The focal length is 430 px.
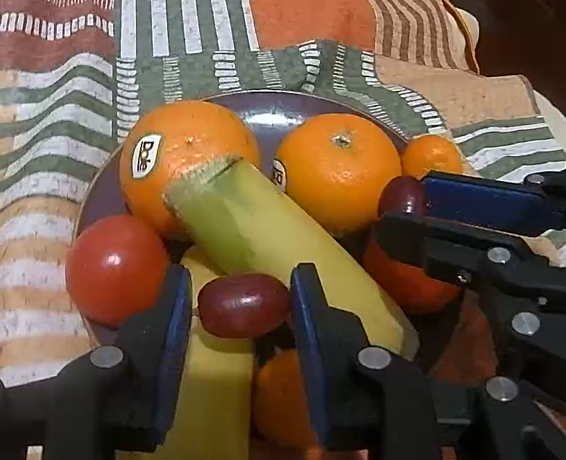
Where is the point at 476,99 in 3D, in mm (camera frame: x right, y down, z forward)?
(150, -94, 292)

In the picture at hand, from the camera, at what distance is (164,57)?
0.27 m

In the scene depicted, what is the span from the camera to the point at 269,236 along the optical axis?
147mm

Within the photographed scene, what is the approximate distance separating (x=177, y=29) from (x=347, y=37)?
0.448ft

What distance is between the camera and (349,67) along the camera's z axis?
32.2cm

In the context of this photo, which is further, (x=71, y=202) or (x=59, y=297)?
(x=71, y=202)

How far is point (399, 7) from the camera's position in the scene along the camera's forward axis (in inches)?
14.35

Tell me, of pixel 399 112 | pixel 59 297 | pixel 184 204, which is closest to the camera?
pixel 184 204

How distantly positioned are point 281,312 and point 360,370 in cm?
4.8

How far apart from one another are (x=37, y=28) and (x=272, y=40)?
176 millimetres

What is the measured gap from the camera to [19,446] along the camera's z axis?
63 millimetres

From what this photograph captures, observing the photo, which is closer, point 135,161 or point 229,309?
point 229,309

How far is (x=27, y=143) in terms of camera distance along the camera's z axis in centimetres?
20.7

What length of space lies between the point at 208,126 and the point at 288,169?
0.04 metres

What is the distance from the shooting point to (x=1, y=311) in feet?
0.51

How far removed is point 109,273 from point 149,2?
9.27 inches

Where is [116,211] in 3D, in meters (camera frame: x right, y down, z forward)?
(-0.080, -0.007, 0.194)

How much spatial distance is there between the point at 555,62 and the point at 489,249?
2.04 metres

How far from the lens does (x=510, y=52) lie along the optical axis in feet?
5.25

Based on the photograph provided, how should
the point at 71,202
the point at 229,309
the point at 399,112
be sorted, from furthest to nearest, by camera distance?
the point at 399,112 → the point at 71,202 → the point at 229,309

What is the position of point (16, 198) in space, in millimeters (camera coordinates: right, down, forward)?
(-131, -12, 181)

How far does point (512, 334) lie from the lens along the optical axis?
3.41 inches

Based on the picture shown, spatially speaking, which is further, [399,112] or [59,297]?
[399,112]
